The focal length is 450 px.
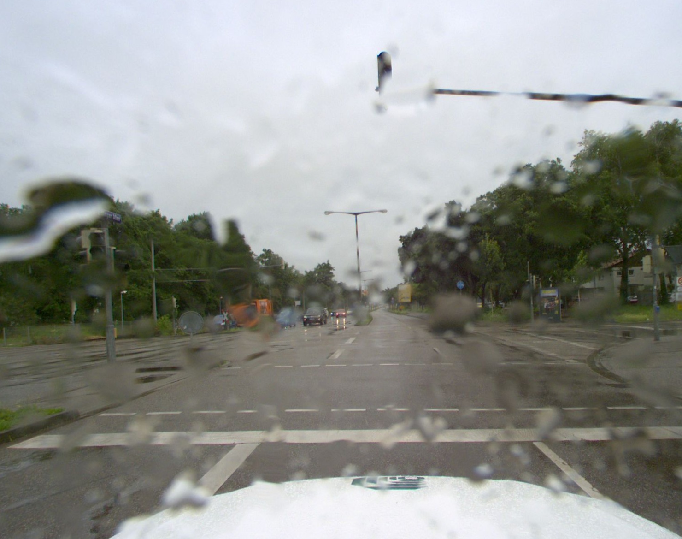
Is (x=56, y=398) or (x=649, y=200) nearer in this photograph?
(x=56, y=398)

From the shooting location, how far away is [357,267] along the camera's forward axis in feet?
130

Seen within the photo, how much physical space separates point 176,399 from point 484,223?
131ft

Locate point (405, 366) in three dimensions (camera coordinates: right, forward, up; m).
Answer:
(1.63, 10.78, -2.36)

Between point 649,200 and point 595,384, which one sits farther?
point 649,200

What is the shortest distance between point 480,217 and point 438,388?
3743 cm

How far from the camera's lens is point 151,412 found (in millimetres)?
6941

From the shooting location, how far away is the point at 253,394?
802 cm

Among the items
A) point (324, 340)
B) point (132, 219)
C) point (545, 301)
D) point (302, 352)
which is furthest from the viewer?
point (132, 219)

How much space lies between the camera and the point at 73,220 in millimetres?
52552

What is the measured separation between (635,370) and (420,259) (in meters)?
46.8

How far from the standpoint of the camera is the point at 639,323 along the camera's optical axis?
25.8 metres

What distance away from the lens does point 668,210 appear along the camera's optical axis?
137 feet

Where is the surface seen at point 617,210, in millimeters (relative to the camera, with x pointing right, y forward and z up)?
(24911, 38421, 5248)

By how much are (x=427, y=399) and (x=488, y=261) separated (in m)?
31.5

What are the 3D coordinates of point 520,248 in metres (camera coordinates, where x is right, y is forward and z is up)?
(17.57, 42.37, 2.03)

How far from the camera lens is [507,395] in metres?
7.24

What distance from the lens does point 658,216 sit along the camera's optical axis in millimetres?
38176

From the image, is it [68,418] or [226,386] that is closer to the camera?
[68,418]

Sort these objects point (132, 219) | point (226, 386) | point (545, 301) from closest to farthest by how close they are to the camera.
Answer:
point (226, 386)
point (545, 301)
point (132, 219)

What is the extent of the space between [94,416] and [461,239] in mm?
39012

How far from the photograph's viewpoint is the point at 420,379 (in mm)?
8929

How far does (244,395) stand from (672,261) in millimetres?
14890
